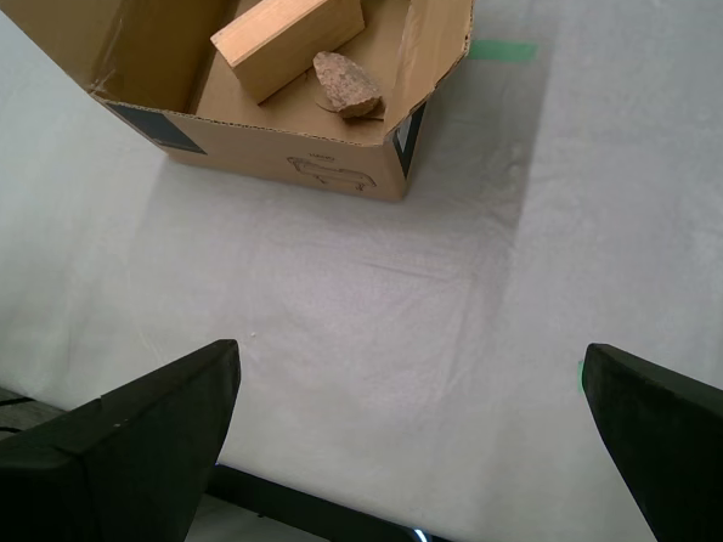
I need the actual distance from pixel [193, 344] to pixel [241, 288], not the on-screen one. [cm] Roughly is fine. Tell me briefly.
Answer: A string stretched from pixel [193, 344] to pixel [241, 288] would measure 6 cm.
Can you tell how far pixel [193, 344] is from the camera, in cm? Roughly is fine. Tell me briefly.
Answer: The distance from the camera to pixel [193, 344] is 36 cm.
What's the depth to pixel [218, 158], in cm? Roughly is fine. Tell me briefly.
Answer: Pixel [218, 158] sits 35 cm from the camera.
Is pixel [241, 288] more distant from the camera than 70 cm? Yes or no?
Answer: no
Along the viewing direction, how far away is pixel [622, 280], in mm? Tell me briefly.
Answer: In this image, the depth of pixel [622, 280] is roughly 310 mm.
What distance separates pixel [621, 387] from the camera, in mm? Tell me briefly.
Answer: In camera coordinates, pixel [621, 387] has a depth of 91 mm.
